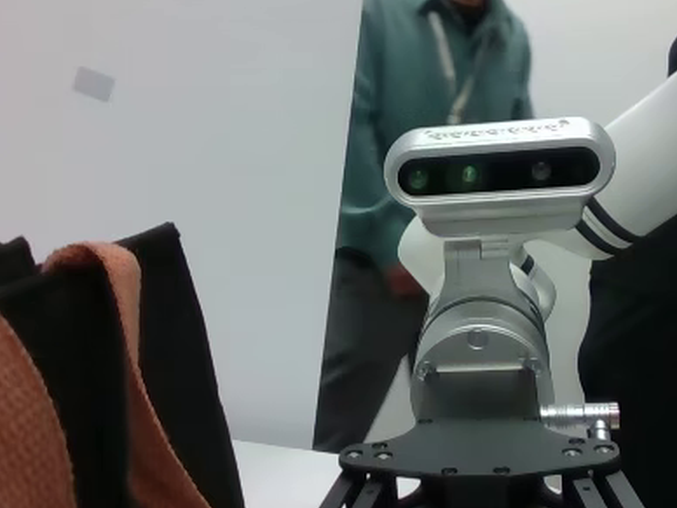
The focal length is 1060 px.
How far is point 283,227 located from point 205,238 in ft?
0.20

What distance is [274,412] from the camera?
2.788 feet

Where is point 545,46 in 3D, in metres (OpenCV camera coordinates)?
(0.379, -0.381, 1.956)

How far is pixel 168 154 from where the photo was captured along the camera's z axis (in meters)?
0.82

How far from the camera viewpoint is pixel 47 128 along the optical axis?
0.81 metres

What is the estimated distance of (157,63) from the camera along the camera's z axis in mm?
809

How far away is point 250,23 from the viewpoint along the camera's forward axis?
80.7 cm

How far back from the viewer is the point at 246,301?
836mm

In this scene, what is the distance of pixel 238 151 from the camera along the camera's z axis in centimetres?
81.9

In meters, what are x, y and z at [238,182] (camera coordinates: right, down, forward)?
(-0.078, -0.056, 0.822)

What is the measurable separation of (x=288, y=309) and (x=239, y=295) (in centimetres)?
4.0

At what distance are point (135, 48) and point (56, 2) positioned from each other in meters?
0.07

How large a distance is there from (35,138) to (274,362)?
25.3 cm

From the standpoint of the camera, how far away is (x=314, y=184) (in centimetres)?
82.7

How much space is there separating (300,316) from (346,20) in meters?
0.23

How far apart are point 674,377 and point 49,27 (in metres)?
0.57

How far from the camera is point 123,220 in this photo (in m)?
0.82

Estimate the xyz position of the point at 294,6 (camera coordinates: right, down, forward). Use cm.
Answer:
(-3.4, -18.8, 80.6)
